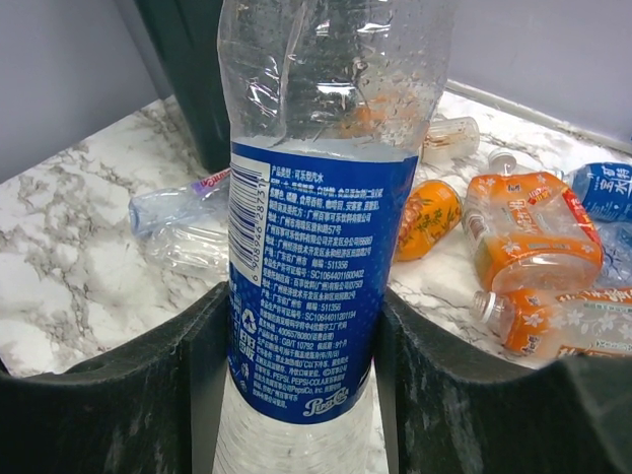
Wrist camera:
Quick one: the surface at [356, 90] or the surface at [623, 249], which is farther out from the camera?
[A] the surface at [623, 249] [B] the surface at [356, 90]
[A] the surface at [623, 249]

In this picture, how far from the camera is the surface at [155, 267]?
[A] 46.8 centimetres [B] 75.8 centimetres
[A] 46.8 centimetres

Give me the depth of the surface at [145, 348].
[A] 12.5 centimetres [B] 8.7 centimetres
[B] 8.7 centimetres

